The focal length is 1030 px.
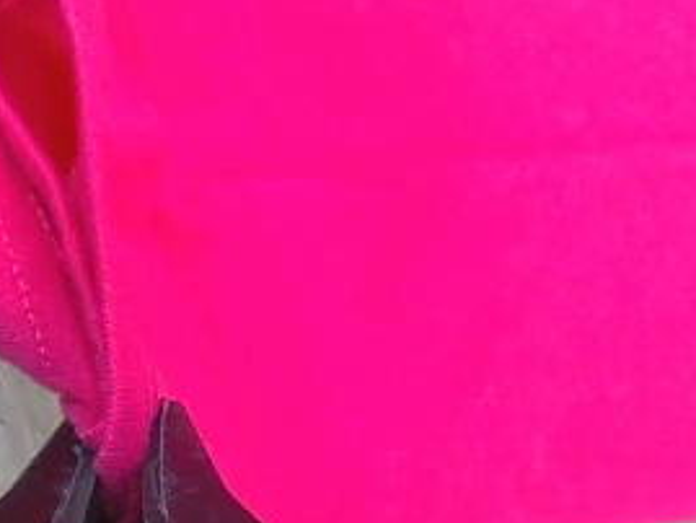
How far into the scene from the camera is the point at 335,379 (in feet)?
0.766

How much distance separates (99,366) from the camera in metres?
0.132

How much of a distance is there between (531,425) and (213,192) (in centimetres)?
9.0

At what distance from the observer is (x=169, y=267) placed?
22.3 centimetres

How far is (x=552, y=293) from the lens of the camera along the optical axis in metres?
0.245

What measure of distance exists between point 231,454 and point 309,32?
0.097 meters

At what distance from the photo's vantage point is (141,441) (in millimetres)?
123

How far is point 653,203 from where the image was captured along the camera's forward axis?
0.822 feet

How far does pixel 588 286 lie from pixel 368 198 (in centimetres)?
5.4

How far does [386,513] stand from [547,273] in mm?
66

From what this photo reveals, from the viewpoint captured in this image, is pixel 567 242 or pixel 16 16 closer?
pixel 16 16

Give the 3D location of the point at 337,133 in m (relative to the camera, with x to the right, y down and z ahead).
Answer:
(-0.003, -0.029, 0.236)

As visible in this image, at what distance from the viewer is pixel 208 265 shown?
0.745 ft

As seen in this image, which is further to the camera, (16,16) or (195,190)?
(195,190)

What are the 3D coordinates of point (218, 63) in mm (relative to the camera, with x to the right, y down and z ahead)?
(-29, -45, 231)

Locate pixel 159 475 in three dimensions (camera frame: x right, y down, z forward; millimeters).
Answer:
(-20, 23, 108)

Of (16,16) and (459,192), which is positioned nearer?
(16,16)

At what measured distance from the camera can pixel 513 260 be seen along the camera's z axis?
0.243 metres

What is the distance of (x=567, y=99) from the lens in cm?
24.7

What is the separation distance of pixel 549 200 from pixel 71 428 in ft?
0.486

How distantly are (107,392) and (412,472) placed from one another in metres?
0.122
